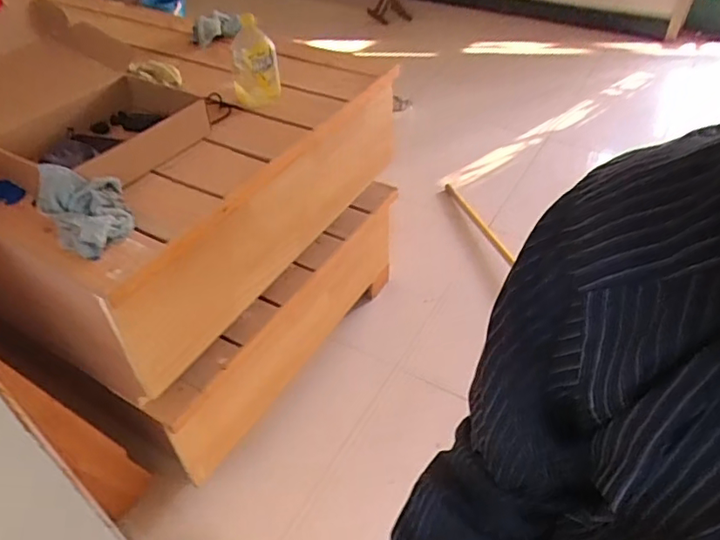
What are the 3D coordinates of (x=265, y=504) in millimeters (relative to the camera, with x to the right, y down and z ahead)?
(-241, 599, 1416)

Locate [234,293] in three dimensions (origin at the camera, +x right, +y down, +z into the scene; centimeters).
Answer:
(-27.5, 5.1, 121.9)

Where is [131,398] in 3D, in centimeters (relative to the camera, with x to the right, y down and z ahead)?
(-47.9, 26.9, 116.3)

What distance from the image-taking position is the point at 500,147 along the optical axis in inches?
99.52

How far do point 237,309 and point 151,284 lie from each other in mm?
322

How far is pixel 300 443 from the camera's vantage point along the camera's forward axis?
1.510 meters

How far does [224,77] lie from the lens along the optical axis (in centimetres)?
140.5

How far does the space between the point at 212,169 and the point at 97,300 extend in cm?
32.7

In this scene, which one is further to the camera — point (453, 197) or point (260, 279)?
point (453, 197)

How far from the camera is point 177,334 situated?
1087 millimetres

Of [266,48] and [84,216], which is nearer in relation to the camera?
[84,216]

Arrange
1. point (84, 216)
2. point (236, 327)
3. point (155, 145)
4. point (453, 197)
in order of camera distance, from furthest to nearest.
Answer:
point (453, 197)
point (236, 327)
point (155, 145)
point (84, 216)

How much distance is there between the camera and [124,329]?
0.962 m

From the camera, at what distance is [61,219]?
3.124 ft

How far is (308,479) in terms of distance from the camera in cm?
148.1

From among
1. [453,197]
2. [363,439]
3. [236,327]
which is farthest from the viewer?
[453,197]

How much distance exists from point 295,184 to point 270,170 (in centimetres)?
14.4

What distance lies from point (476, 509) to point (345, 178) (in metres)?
1.144

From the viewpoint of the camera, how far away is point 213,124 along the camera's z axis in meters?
1.177

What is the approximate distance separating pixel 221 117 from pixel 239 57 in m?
0.132

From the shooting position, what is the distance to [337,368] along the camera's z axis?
161.6cm

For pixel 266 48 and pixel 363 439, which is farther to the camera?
pixel 363 439

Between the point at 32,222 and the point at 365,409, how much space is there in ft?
3.236
